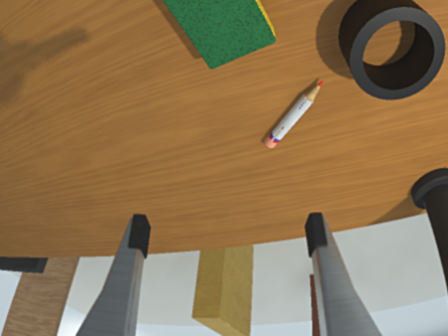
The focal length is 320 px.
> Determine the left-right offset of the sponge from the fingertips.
Something like 0.7 centimetres to the left.
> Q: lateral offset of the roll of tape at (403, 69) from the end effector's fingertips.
Looks like 19.2 centimetres to the right.
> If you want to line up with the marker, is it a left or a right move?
Right, no doubt.
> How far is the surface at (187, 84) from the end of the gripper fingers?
approx 26.2 centimetres
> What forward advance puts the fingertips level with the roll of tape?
About 20.2 centimetres, forward only.
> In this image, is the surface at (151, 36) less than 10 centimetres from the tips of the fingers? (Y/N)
N.
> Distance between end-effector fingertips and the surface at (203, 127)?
The gap is 28.9 centimetres.
